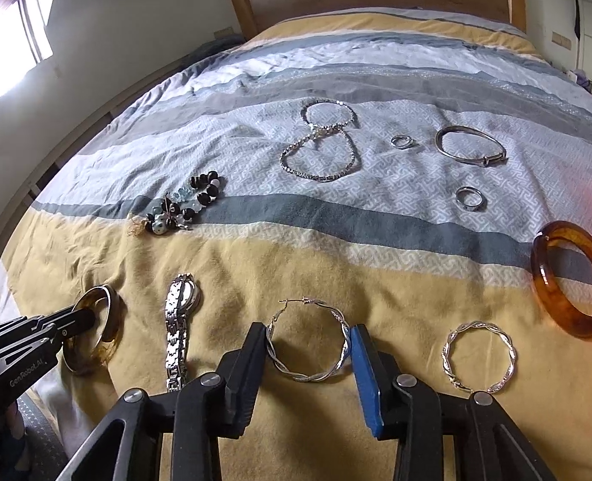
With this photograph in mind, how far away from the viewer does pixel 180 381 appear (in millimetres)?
109

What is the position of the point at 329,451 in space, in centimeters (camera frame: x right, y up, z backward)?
(1.2, -8.0, -7.5)

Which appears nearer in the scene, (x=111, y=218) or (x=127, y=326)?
(x=127, y=326)

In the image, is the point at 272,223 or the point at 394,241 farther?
the point at 272,223

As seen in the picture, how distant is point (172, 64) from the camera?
142.2cm

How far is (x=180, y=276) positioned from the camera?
0.503 ft

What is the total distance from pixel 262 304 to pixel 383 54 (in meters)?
0.623

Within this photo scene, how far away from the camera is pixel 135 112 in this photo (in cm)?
66.8

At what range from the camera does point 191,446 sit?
40mm

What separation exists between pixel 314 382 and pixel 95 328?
16.6 cm

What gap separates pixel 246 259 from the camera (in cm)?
15.1

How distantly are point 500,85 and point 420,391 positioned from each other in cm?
48.1

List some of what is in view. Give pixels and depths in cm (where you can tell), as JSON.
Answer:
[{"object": "twisted silver hoop earring", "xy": [309, 343]}, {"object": "silver watch", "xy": [179, 326], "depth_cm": 13.1}, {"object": "amber bangle", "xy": [573, 278]}, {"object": "beaded bracelet", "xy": [187, 211]}, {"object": "silver bangle", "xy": [471, 147]}, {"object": "striped bedspread", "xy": [259, 245], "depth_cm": 15.5}]

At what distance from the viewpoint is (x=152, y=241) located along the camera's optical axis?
0.191 metres

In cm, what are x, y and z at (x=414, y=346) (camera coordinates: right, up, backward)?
(5.3, -4.6, -10.2)

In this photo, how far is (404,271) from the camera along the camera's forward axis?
12.6 centimetres

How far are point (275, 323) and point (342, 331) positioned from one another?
0.032m

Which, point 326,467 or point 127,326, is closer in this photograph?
point 326,467
